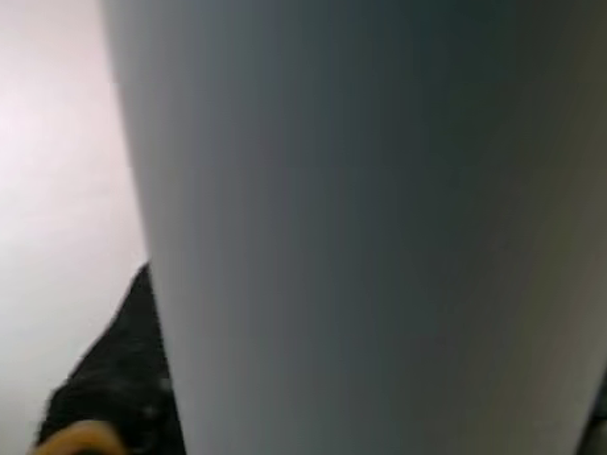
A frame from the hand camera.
point (310, 211) camera range: 0.05 m.
point (226, 100) depth value: 0.05 m.
point (502, 209) z-depth: 0.05 m.
point (495, 372) ↔ point (578, 187) distance: 0.02 m.
